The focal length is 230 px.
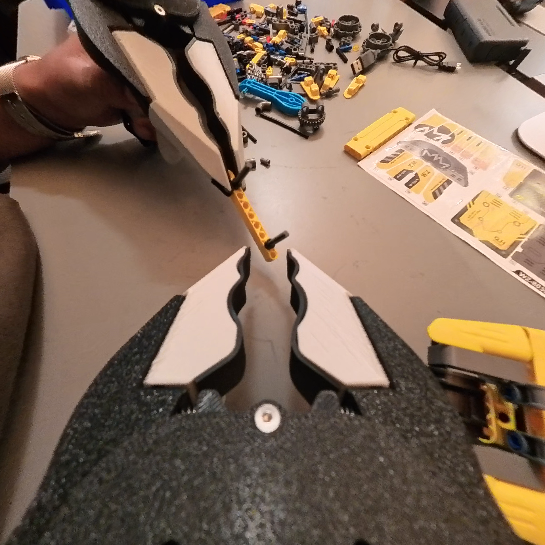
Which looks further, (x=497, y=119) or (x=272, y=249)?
(x=497, y=119)

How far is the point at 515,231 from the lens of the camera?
0.197 metres

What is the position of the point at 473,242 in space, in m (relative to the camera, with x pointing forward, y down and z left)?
(0.193, -0.025, -0.169)

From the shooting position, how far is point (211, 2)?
0.374m

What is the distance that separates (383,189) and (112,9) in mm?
227

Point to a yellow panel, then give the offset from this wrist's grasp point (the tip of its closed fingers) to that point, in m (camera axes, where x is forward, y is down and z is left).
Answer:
(380, 131), offset (0.087, -0.133, -0.113)

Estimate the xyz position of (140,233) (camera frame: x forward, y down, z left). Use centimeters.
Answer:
(20.4, -3.5, 11.7)

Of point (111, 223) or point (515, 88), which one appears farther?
point (515, 88)

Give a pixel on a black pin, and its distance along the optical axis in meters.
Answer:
(277,239), 0.152 meters

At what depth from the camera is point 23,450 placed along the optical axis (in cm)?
14.2

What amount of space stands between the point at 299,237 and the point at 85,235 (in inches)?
7.51

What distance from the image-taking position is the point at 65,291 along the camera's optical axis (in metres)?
0.183

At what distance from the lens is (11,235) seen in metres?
0.181

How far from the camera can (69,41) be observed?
0.544 ft

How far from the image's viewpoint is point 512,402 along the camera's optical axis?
87 millimetres

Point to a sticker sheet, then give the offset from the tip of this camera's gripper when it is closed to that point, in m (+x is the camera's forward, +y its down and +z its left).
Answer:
(460, 188), offset (0.064, -0.065, -0.178)

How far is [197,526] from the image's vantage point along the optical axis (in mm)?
38

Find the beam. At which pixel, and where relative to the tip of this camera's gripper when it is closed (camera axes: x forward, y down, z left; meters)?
[252, 218], offset (0.012, -0.025, 0.015)

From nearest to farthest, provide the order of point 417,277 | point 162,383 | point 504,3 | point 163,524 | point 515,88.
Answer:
point 163,524 < point 162,383 < point 417,277 < point 515,88 < point 504,3

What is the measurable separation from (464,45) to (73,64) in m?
0.446

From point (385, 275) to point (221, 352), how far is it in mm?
156
